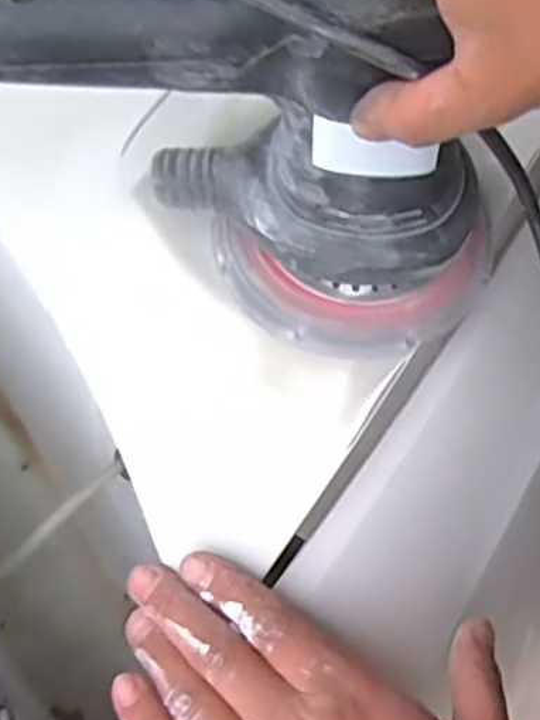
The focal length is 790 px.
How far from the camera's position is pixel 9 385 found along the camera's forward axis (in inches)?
22.58

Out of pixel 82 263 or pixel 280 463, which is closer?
pixel 280 463

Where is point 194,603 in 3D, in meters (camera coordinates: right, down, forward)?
(-0.029, 0.100, 0.326)

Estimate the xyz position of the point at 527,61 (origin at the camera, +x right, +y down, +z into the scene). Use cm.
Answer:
(8.2, -9.3, 24.5)

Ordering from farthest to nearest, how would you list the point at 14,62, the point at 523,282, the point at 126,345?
the point at 523,282 → the point at 126,345 → the point at 14,62

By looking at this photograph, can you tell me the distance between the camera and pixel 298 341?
1.280 feet

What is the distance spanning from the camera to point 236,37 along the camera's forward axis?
29.9 cm

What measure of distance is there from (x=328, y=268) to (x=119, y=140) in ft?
0.481

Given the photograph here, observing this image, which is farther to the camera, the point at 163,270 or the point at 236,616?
the point at 163,270

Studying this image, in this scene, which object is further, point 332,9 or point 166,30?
point 166,30

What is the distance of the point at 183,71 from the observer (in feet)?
1.027

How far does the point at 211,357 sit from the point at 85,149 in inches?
5.59

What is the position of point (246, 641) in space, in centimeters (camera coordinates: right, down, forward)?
(-0.8, 11.2, 31.1)

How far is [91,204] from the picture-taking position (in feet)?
1.449

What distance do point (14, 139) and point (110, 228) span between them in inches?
3.24

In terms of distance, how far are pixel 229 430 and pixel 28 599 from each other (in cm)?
20.9

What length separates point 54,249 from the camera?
0.439 metres

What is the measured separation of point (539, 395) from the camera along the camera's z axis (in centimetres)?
44.6

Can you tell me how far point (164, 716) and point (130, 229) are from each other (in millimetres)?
237

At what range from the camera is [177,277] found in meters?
0.409

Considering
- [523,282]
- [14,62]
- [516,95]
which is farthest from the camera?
[523,282]

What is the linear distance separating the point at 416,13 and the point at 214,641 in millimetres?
240

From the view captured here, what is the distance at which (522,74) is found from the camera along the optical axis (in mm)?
248
